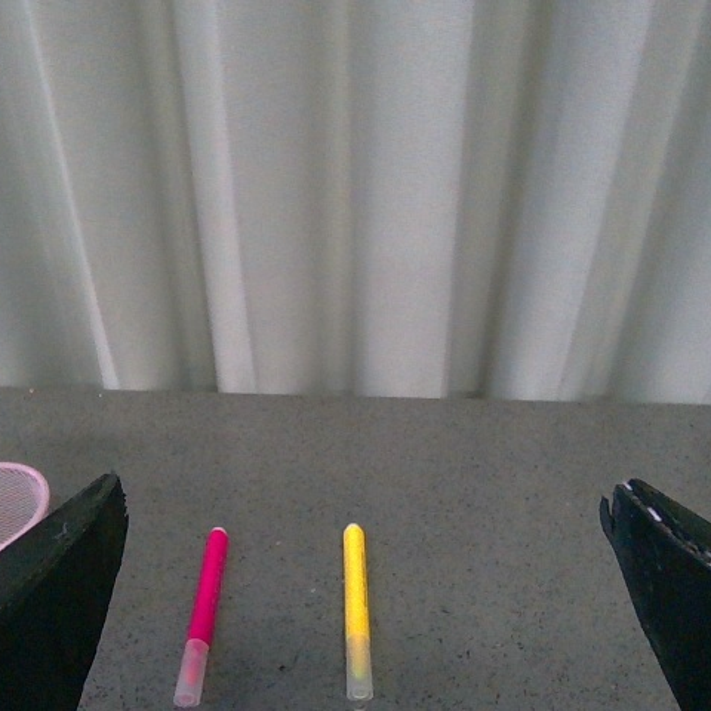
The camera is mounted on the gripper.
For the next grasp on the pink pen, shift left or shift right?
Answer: left
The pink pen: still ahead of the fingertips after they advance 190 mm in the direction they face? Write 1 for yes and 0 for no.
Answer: 0
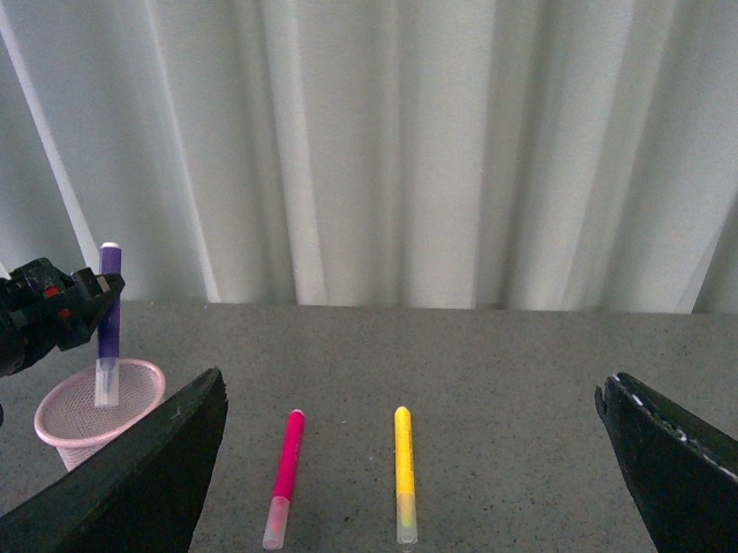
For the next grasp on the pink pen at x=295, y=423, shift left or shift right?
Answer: left
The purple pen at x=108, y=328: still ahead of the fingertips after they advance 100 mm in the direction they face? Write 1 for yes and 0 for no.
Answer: 1
